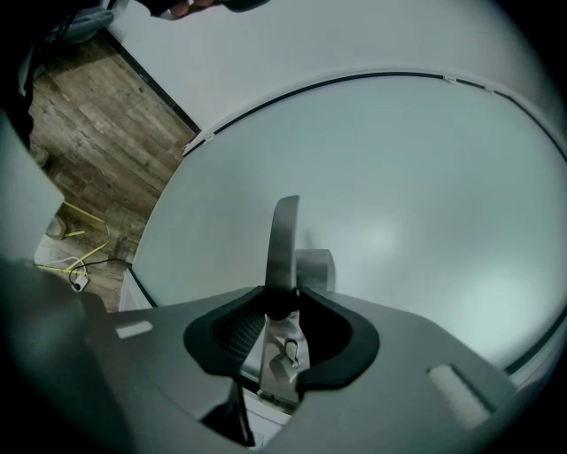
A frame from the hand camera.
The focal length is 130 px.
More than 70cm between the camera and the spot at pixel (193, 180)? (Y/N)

N

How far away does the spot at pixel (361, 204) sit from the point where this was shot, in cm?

17.2cm

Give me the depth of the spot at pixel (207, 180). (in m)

0.406m

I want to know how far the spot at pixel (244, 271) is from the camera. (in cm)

20.9cm

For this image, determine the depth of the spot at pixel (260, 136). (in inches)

14.7in

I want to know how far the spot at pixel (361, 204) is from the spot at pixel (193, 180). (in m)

0.588m

